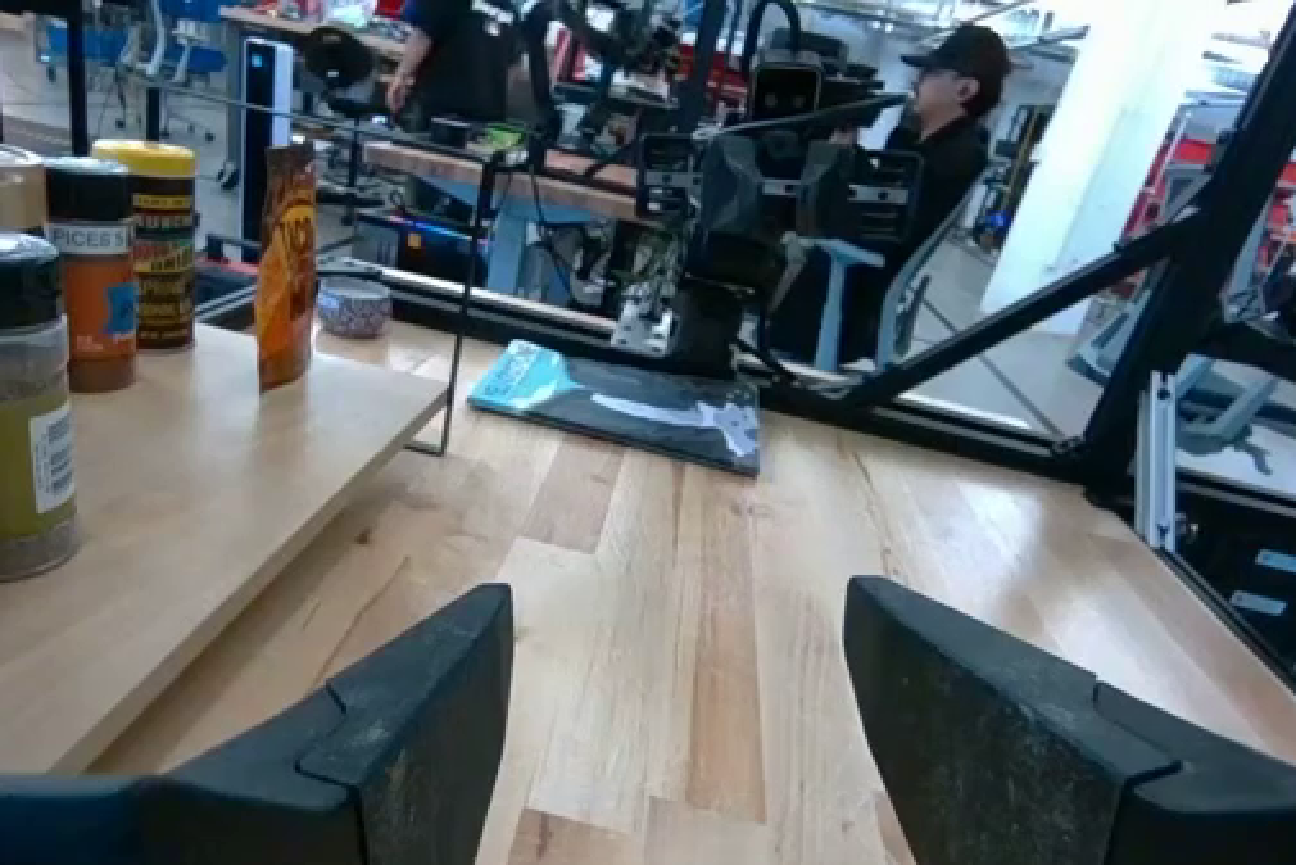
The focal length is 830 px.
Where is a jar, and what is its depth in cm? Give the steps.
Pixel: (91, 201)
Edge pixels: (85, 158), (101, 391)
Size in the image = √((101 − 85)² + (391 − 158)²) = 234 px
Actual size ≈ 10.9 cm
Distance = focal length × actual size ÷ size in the image = 830 × 10.9 ÷ 234 = 38.7 cm
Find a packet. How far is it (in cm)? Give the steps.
Pixel: (286, 299)
Edge pixels: (278, 385), (298, 144)
Size in the image = √((298 − 278)² + (385 − 144)²) = 242 px
Actual size ≈ 12.9 cm
Distance = focal length × actual size ÷ size in the image = 830 × 12.9 ÷ 242 = 44.2 cm
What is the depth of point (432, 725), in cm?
7.1
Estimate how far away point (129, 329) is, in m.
0.418
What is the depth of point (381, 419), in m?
0.453
